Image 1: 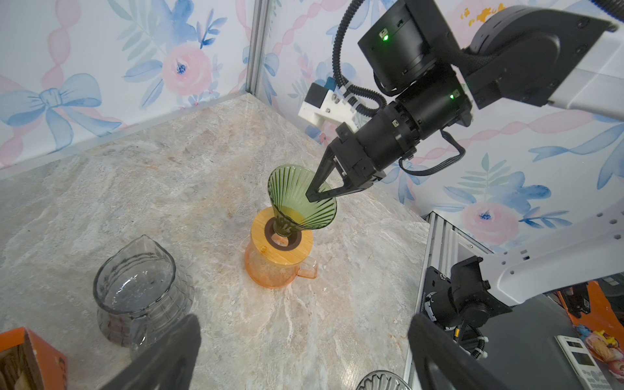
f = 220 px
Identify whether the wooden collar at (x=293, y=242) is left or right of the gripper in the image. Left
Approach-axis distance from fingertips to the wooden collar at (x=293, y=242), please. 8.7 inches
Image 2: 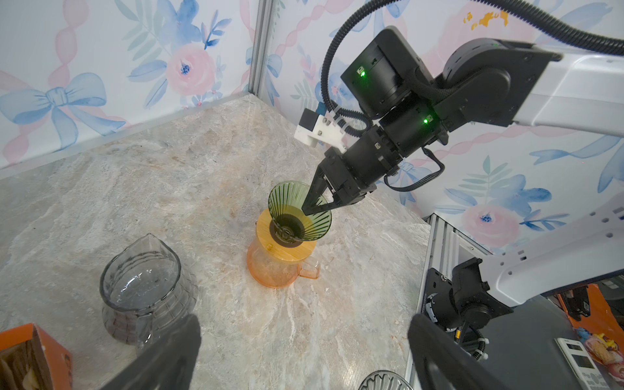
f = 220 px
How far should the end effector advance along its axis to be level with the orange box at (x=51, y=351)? 2.4 inches
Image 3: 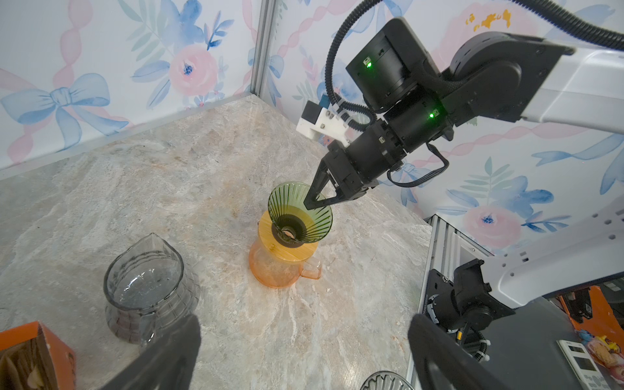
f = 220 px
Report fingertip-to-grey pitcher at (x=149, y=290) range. 13.4 inches
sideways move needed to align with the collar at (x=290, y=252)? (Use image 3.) Left 0.8 inches
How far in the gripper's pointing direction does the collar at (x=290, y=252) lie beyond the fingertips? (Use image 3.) 7.9 inches
